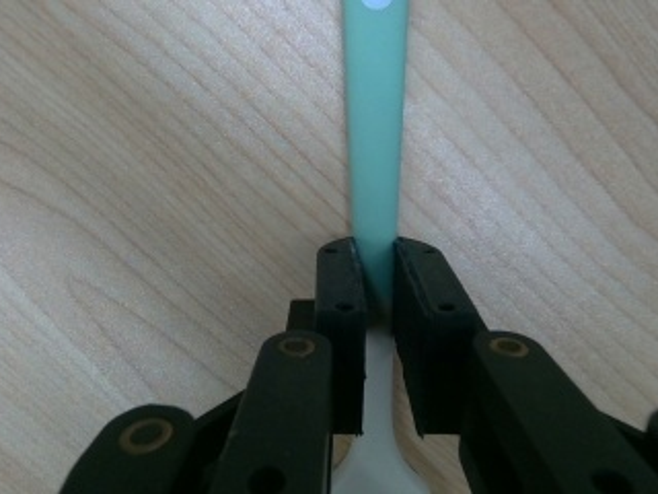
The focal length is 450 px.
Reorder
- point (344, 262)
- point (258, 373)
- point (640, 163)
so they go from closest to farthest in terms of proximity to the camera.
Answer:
point (258, 373)
point (344, 262)
point (640, 163)

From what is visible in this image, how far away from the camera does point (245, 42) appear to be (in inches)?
4.03

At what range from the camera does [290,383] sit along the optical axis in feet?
0.206

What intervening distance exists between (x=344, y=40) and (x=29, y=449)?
5.06 inches

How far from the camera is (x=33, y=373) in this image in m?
0.113

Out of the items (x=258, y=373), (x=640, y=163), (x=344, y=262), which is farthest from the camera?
(x=640, y=163)

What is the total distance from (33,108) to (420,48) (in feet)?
0.297

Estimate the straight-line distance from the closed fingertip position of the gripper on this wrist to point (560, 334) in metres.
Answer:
0.051

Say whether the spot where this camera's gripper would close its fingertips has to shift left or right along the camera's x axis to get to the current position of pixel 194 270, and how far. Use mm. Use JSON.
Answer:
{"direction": "left", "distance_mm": 44}

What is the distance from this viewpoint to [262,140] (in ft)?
0.346

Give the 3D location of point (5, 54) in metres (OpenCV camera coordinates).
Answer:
(-0.073, -0.044, 0.102)

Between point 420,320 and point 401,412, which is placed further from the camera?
point 401,412

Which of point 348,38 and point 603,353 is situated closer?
point 348,38

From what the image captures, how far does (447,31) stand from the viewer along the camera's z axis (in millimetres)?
103

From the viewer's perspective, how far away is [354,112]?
99 mm

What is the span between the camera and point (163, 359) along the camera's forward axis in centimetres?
11.3

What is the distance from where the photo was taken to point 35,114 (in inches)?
4.08

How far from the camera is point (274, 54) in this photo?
103 millimetres

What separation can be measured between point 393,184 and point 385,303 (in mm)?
27

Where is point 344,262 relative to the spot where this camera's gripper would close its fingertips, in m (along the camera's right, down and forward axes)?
(-0.008, -0.006, -0.026)

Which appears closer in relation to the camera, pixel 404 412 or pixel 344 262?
pixel 344 262

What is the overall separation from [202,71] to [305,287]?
5.6 cm

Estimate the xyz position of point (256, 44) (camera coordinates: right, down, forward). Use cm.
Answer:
(-1.7, -4.6, 10.2)

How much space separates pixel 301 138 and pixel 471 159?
41 mm

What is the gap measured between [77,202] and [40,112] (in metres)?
0.022

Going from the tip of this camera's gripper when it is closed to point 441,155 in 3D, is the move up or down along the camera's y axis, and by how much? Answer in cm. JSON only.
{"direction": "up", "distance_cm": 3.0}

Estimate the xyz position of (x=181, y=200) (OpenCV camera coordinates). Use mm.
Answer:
(-35, -11, 107)
